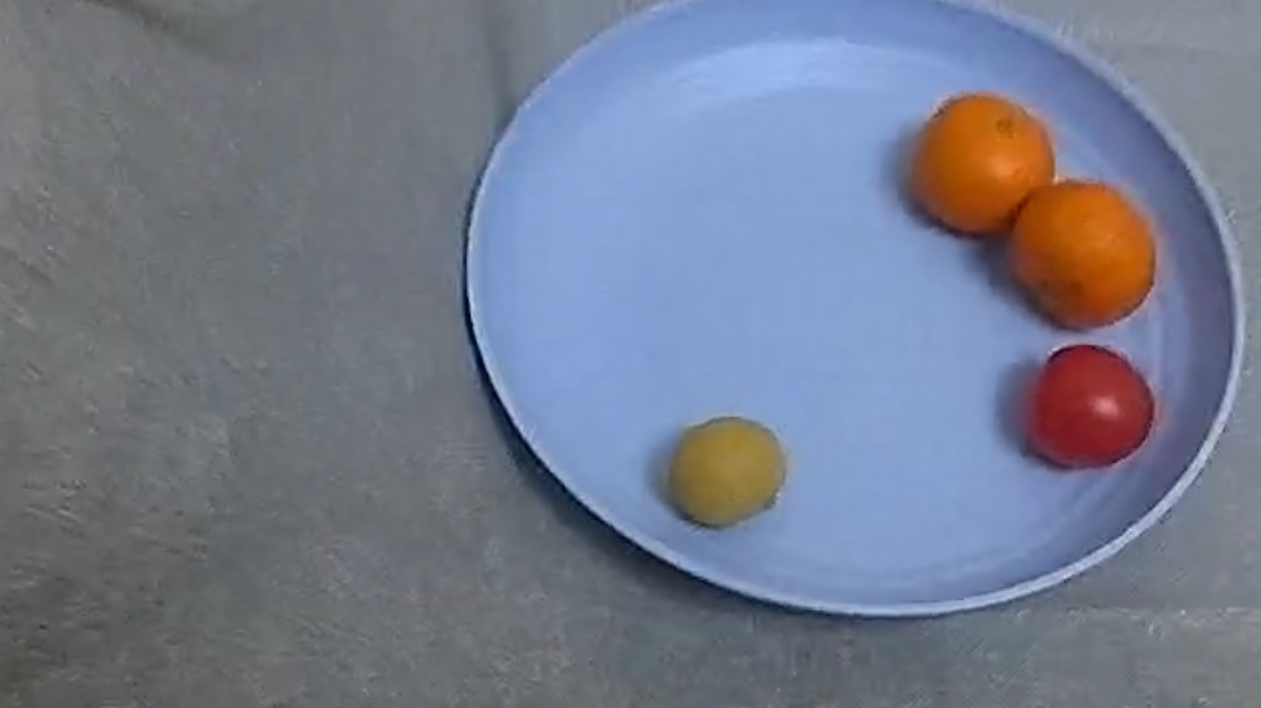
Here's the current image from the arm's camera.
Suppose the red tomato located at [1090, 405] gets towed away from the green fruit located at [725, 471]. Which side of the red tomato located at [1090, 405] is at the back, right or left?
left
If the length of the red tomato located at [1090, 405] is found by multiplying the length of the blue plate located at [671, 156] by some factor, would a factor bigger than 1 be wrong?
yes
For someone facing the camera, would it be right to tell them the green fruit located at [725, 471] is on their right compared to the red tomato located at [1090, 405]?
yes
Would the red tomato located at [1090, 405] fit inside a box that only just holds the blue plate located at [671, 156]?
yes
